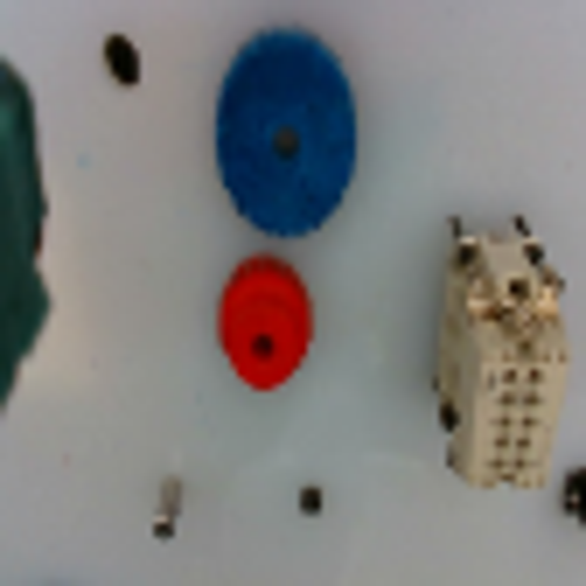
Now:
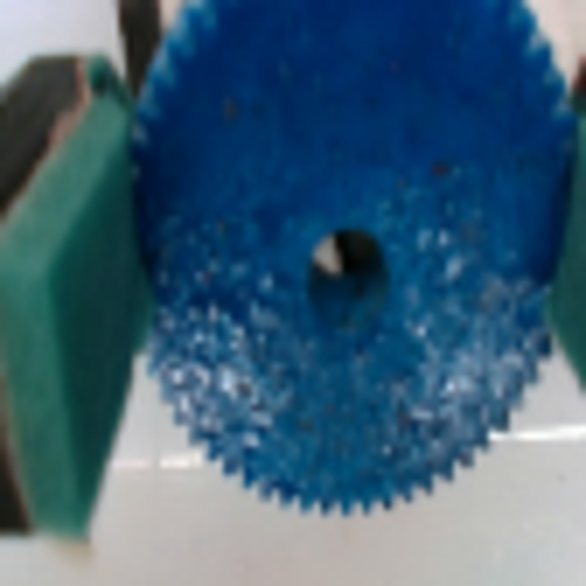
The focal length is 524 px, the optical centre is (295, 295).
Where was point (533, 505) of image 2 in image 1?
out of view
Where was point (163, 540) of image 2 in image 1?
out of view
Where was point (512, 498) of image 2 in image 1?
out of view
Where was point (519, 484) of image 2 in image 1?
out of view
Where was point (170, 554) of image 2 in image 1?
out of view
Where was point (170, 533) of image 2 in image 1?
out of view
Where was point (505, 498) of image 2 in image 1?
out of view
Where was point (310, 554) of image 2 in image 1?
out of view
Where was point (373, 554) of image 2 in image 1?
out of view
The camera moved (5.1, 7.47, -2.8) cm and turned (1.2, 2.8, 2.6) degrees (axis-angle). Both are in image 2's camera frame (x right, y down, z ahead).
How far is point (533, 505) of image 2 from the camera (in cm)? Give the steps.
Match in image 1: out of view, so can't triangulate
Depth ≈ 42.1 cm
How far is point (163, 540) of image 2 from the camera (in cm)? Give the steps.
Match in image 1: out of view, so can't triangulate
Depth ≈ 42.0 cm
